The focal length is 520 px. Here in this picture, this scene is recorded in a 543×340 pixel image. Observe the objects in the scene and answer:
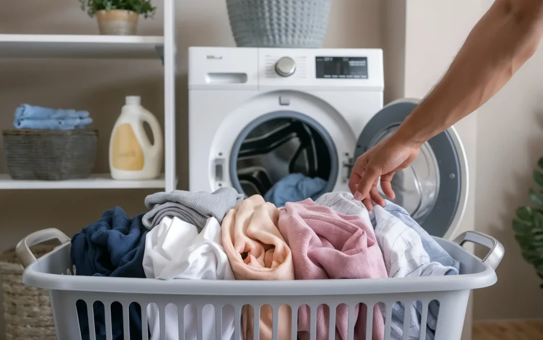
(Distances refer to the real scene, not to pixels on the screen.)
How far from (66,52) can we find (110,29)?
25cm

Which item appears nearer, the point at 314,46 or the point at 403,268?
the point at 403,268

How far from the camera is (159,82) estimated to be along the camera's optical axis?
78.8 inches

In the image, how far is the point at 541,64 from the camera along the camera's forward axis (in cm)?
199

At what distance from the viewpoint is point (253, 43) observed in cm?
165

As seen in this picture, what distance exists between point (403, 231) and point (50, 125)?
1187 millimetres

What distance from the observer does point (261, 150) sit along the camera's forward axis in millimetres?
1634

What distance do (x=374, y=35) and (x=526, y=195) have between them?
2.83ft

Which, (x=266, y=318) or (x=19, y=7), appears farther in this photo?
(x=19, y=7)

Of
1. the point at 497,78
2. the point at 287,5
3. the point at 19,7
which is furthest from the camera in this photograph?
the point at 19,7

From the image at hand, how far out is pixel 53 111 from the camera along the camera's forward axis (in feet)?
5.24

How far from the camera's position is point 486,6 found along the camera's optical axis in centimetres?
201

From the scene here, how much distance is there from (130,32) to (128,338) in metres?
1.25

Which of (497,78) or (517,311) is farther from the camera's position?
(517,311)

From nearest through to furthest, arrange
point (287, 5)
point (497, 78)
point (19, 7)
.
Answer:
1. point (497, 78)
2. point (287, 5)
3. point (19, 7)

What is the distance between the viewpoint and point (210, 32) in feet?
6.64

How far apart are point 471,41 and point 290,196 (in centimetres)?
97

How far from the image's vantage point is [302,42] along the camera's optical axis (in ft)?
5.40

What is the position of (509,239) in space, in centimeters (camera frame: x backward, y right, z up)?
(-201, 93, -27)

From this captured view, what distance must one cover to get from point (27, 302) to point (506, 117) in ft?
5.89

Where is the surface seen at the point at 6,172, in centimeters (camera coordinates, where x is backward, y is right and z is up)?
(-193, -99, -1)

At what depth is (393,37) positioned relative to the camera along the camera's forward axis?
193cm

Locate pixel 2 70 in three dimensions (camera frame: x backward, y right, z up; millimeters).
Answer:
(-1938, -1007, 372)
